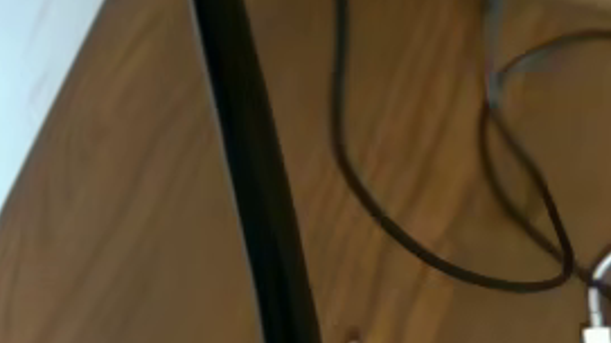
> Next: depth of pixel (136,294) minus depth of pixel (589,73).
9.5 centimeters
> how far away is pixel (558,339) from the camera in this shot
38.9 centimeters
> how far apart pixel (400,168) and pixel (558,339)
13.5 centimeters
> Who's farther from the camera here, pixel (332,278) or pixel (109,210)?
pixel (109,210)
> Based on this photo, what's the distance between pixel (332,278) and pixel (109,210)?
18.9 centimeters
> I'd like to know the distance between pixel (136,294) and pixel (530,301).
26.8 centimeters
> the depth at pixel (530,301)?
40.0 centimeters
> For this image, determine the depth of pixel (400,168).
45.3 centimeters
